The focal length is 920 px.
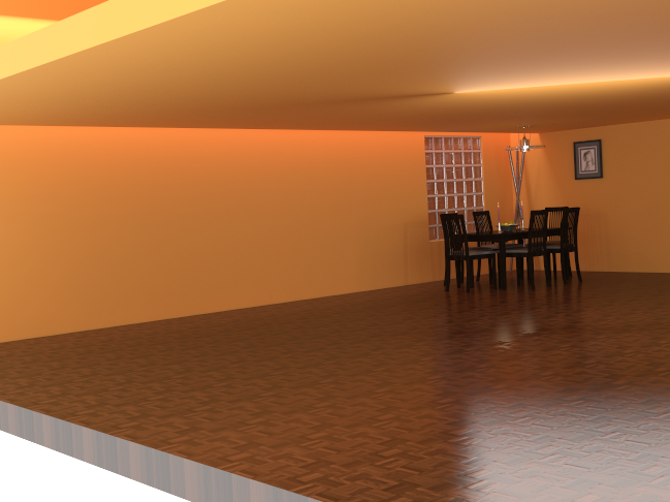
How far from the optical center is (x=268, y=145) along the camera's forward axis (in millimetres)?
9187

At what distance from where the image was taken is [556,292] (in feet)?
29.7

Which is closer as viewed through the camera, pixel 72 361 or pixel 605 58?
pixel 605 58

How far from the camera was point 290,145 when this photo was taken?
939cm

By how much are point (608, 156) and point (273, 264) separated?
14.4ft

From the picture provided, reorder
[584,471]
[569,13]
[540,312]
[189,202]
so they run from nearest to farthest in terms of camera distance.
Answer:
[584,471], [569,13], [540,312], [189,202]

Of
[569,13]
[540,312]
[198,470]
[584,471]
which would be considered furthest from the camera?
[540,312]

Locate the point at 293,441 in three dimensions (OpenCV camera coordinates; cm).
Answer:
(-17, 79, 381)

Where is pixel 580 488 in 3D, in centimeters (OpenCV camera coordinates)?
(80, 78, 309)

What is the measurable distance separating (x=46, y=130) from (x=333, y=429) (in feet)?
15.2

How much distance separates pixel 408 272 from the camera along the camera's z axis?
1064 centimetres

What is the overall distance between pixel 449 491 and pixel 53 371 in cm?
345

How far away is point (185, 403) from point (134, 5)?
80.1 inches

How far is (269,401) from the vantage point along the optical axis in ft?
15.1

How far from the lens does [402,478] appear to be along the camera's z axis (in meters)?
3.25

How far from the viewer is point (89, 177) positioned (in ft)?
25.6

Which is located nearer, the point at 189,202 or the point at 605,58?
the point at 605,58

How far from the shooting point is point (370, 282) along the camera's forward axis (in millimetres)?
10198

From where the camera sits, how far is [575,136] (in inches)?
445

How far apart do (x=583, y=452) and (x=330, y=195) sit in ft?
21.3

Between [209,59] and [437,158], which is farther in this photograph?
[437,158]

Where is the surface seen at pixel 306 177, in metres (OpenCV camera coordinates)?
(-0.30, -0.77, 9.54)

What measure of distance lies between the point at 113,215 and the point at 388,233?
3.54m
